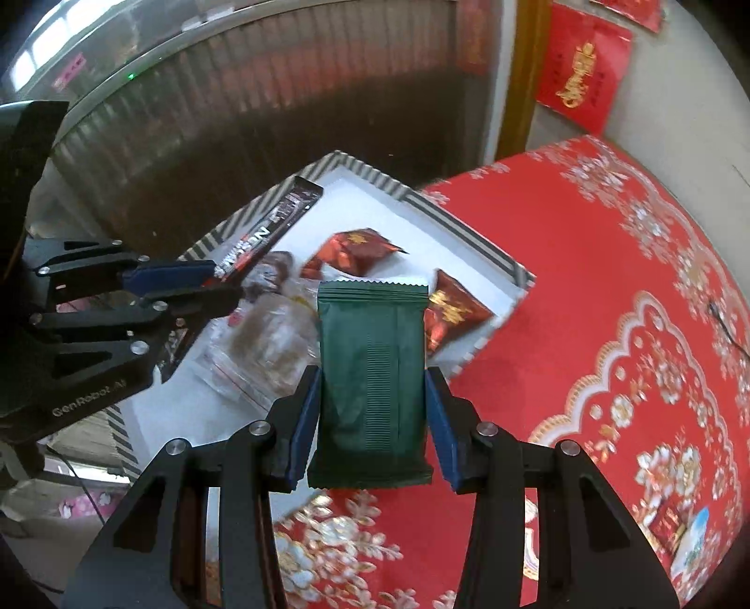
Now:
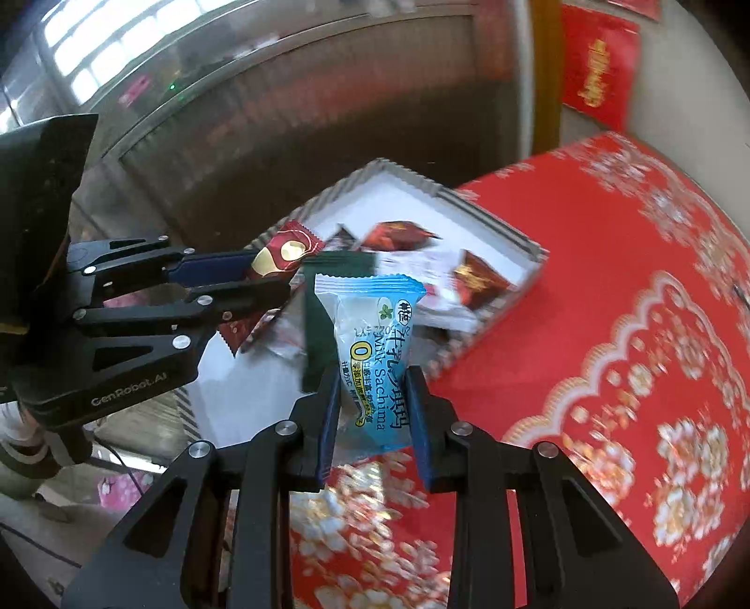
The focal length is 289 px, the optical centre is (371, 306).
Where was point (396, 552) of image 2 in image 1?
[374, 600]
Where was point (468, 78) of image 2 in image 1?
[440, 69]
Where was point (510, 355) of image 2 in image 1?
[488, 394]
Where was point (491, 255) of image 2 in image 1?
[470, 276]
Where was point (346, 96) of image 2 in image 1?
[304, 80]
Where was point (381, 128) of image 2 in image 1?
[340, 117]
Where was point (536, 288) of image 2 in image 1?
[516, 314]
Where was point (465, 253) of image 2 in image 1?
[438, 274]
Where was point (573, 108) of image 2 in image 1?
[549, 108]
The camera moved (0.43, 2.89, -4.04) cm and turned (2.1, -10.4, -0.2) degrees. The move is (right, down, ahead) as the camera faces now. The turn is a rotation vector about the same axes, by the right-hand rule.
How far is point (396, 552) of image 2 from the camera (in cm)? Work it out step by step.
Same point in image 1: (374, 600)
Lens distortion: too large to triangulate
Depth by eye ≈ 14.5 cm
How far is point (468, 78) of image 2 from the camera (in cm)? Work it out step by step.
Same point in image 1: (440, 69)
Lens distortion: too large to triangulate
Depth by eye ≈ 37.8 cm
